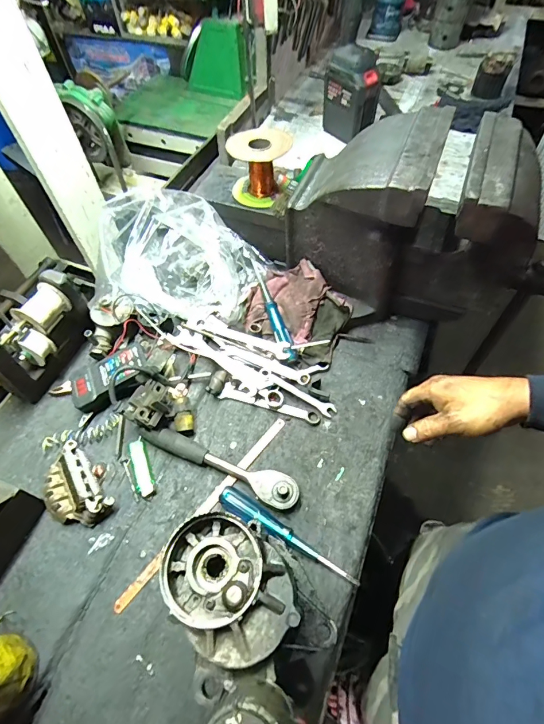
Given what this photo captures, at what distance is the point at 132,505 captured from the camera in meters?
0.53

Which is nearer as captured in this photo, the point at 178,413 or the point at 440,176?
the point at 178,413

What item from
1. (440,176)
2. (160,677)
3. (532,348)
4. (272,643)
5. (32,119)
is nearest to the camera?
(272,643)

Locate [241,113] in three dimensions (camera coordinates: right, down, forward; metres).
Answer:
(-0.069, -0.562, 0.877)

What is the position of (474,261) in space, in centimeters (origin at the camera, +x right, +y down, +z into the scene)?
(28.4, -14.0, 54.2)

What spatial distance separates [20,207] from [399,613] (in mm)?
1166

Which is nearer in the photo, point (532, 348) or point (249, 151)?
point (249, 151)

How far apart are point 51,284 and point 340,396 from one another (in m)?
0.46

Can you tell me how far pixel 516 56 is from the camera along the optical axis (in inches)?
41.51

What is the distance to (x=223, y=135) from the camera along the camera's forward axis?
0.86m

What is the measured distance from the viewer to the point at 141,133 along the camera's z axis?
47.94 inches

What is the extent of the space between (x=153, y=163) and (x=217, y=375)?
101.7 cm

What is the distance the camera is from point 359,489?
531 millimetres

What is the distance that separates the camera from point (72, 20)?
1.48 meters

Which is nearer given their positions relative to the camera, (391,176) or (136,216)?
(391,176)

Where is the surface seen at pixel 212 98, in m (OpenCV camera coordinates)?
(-0.187, -0.833, 1.225)

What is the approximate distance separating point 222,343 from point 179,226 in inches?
8.57

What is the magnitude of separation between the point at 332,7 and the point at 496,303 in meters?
1.06

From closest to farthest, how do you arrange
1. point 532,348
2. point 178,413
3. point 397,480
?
point 178,413
point 397,480
point 532,348

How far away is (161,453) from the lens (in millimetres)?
563

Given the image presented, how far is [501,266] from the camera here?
543 mm

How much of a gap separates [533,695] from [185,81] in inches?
61.60

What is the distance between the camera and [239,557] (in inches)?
12.41
